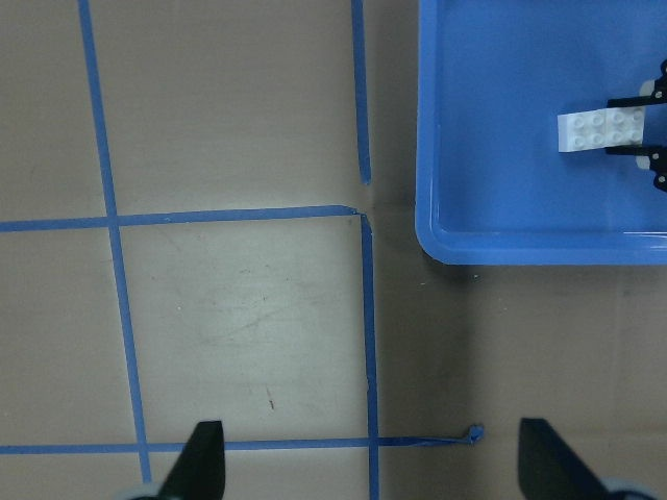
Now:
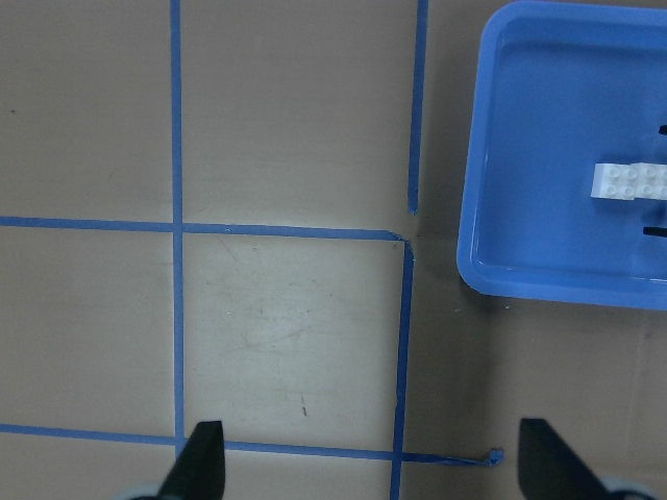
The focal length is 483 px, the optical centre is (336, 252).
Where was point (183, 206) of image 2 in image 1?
[116, 198]
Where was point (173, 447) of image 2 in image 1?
[136, 454]
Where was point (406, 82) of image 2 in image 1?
[346, 39]
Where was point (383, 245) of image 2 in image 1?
[337, 221]
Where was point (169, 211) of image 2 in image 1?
[101, 205]
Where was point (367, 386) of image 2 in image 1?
[335, 373]
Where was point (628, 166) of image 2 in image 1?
[593, 112]
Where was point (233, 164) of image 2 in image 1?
[166, 146]
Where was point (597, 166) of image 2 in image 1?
[560, 117]
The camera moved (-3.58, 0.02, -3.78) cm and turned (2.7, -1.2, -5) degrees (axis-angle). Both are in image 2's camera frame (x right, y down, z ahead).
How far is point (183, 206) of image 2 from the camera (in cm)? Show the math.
In image 1: (116, 198)
Lens distortion: small
With the camera's turn undone = (116, 198) rotated by (-2.7, 1.2, 5) degrees = (134, 203)
Shift in x = 134 - 183 = -49 px
Pixels from centre = 134 - 336 = -202 px
Depth = (focal length · move right - pixels from centre · move ahead) / shift = (483 · (-3.58) - (-202) · (-3.78)) / (-49) = (-1729.14 - 763.56) / (-49) = -2492.7 / (-49) = 50.9 cm
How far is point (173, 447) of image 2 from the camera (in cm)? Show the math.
In image 1: (136, 454)
Lens distortion: small
With the camera's turn undone = (136, 454) rotated by (-2.7, 1.2, 5) degrees = (126, 461)
Shift in x = 126 - 173 = -47 px
Pixels from centre = 126 - 336 = -210 px
Depth = (focal length · move right - pixels from centre · move ahead) / shift = (483 · (-3.58) - (-210) · (-3.78)) / (-47) = (-1729.14 - 793.8) / (-47) = -2522.94 / (-47) = 53.7 cm
